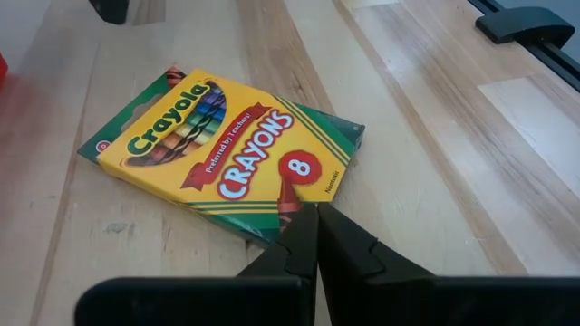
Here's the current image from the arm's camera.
the depth at the point at (172, 127) in inches?
Approximately 5.3 inches.
In this picture, how far from the camera is the point at (145, 206) in inches?
About 4.7 inches from the camera.
Which one's nearer, the point at (354, 41) or the point at (370, 186)?
The point at (370, 186), it seems.
Depth of the point at (495, 106) from the viewer in inches?
I'd say 5.9 inches.
how far away is the point at (456, 172) from the camera in this shot
Report lengths in inches.
Somewhere near 5.0 inches.
Tell me how far it is between the point at (172, 127) and the point at (354, 41). Report lengths in inches.
Around 4.7 inches.
Estimate the distance that separates the point at (456, 172) and the point at (370, 186). Report lengths in inches.
My estimate is 1.5 inches.
please estimate depth for the point at (341, 274)
Report lengths in inches.
Looks like 2.9 inches.
